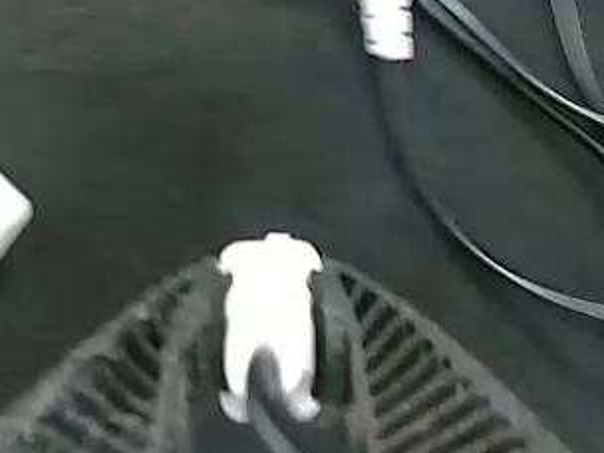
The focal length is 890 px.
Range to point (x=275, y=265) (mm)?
131 millimetres

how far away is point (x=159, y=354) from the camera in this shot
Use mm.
111 millimetres

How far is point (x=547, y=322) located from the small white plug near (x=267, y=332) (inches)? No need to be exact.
6 inches

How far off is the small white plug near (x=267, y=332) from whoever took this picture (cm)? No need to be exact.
12 centimetres

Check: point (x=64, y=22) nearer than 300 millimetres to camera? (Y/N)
Y

